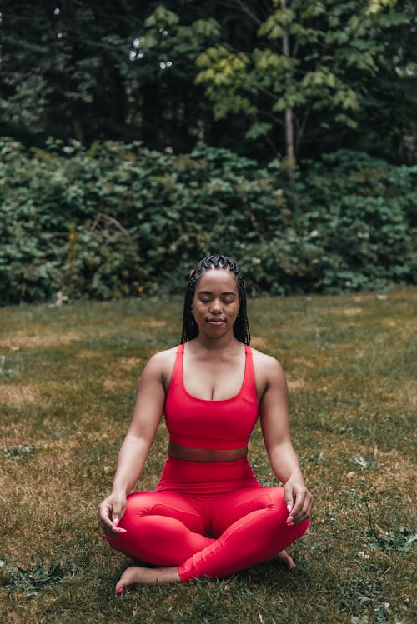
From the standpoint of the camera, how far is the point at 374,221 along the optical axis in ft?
37.2

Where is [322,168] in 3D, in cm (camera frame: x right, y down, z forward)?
(188, -237, 1185)

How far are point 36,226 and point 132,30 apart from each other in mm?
5741

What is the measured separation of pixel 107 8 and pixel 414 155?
6.47m

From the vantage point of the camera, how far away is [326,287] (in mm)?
10406

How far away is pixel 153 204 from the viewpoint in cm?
1026

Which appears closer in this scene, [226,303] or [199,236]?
[226,303]

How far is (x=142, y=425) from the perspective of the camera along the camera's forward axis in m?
2.49

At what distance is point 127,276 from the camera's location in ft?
32.0

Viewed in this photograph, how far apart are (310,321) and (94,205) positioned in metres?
4.09

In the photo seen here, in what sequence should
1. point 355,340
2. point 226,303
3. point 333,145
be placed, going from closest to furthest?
point 226,303, point 355,340, point 333,145

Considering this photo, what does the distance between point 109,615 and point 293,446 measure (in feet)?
5.75

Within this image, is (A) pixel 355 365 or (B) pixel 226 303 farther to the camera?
(A) pixel 355 365

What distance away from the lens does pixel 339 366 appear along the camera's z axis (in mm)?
5500

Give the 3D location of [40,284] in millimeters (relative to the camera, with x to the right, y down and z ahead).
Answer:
(-2205, -361, 9430)

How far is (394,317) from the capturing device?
7.75 metres

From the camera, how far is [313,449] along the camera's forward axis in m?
3.77

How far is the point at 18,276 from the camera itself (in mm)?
9203

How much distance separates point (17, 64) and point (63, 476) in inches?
505

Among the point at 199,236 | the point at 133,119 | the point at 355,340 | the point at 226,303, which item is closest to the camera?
the point at 226,303

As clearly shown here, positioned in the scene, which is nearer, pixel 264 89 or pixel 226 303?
pixel 226 303

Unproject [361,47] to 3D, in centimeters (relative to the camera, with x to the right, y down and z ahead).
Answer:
(229, -395, 1073)

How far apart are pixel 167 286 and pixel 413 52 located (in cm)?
677
